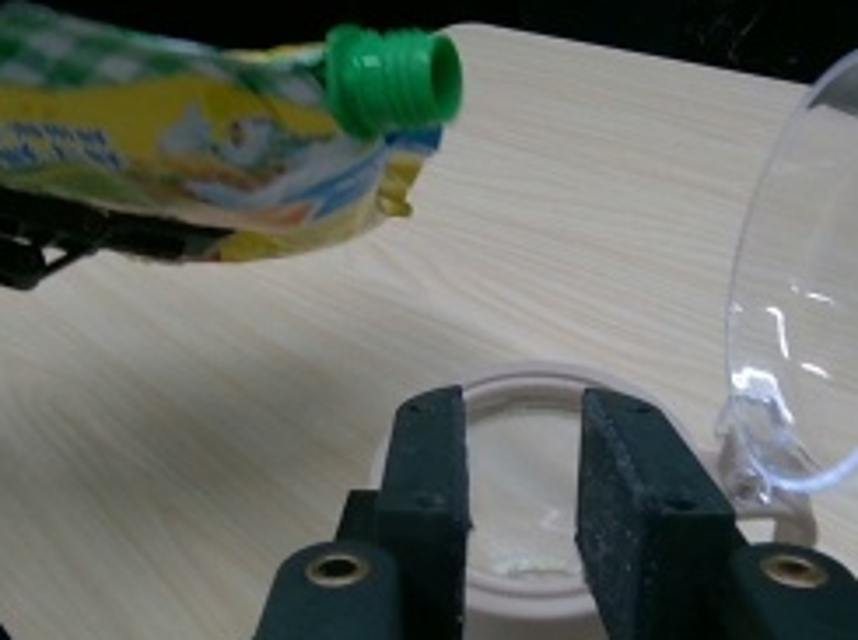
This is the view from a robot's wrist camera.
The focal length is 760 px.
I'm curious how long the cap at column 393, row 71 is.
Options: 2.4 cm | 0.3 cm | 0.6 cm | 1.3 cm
2.4 cm

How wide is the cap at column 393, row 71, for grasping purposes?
1.6 cm.

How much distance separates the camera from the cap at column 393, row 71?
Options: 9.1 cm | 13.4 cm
13.4 cm

